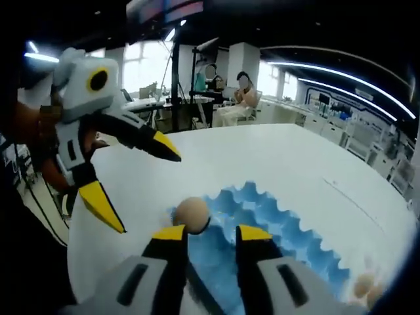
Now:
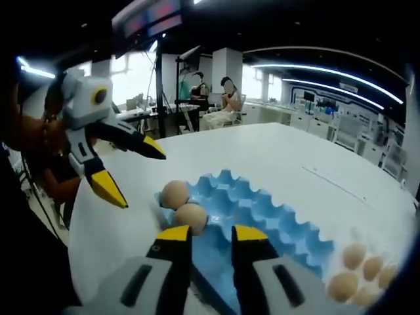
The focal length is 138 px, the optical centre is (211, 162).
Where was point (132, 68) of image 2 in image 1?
[148, 56]
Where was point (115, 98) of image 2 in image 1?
[127, 86]
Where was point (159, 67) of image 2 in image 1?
[175, 57]
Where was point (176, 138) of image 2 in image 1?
[189, 134]
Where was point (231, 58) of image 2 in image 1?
[248, 53]
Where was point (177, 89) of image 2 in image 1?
[192, 80]
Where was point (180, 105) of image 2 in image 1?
[194, 97]
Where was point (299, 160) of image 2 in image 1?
[319, 171]
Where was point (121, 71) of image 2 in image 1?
[136, 59]
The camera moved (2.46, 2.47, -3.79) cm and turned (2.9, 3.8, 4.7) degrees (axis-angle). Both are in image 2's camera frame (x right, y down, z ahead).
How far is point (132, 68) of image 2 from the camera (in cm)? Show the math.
Match in image 1: (148, 56)
Lens distortion: too large to triangulate
Estimated depth ≈ 290.1 cm
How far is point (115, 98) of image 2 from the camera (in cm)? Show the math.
Match in image 1: (127, 86)
Lens distortion: too large to triangulate
Estimated depth ≈ 301.9 cm
